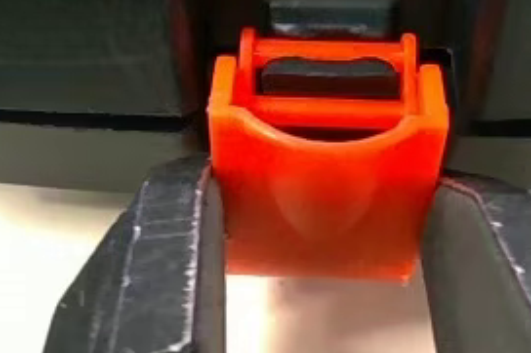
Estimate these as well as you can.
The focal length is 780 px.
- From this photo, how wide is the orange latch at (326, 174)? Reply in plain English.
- The orange latch at (326, 174) is approximately 2.7 cm in width.
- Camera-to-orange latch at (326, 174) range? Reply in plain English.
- From the lens, the orange latch at (326, 174) is about 8.9 cm away.
